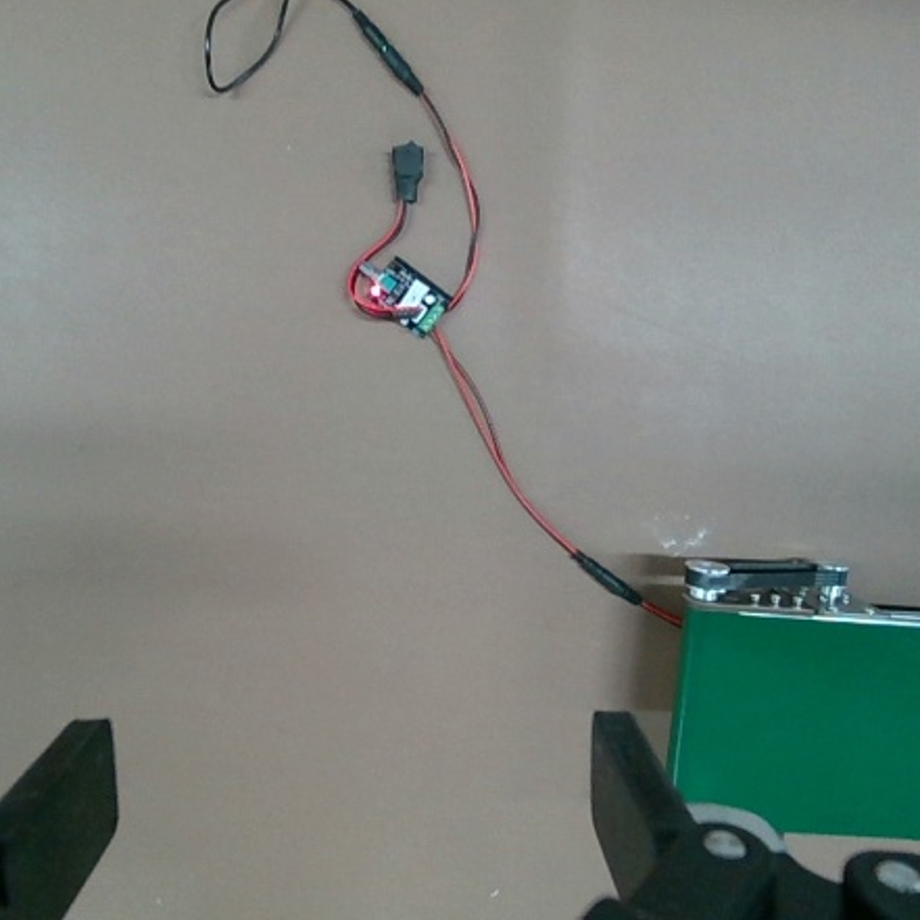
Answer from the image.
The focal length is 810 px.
How would the gripper need to translate, in its own coordinates, for its tips to touch the small circuit board at 407,299, in centimetres? Use a full sentence. To bring the fingertips to the small circuit board at 407,299, the gripper must move 0.9 centimeters to the right, 11.6 centimeters up and 39.8 centimeters forward.
